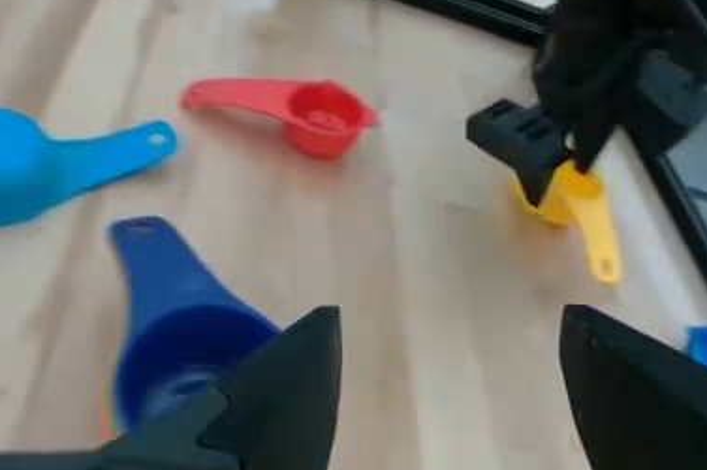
Question: How far must the jaws travel forward to reach the level of the handle at [100, 158]? (Unit: millimetres) Answer in JSON.
Answer: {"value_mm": 248}

Question: Looking at the image, how far left or right of the fingertips is the handle at [100, 158]? (Unit: millimetres) Answer in JSON. Count right as positive.
Answer: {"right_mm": -179}

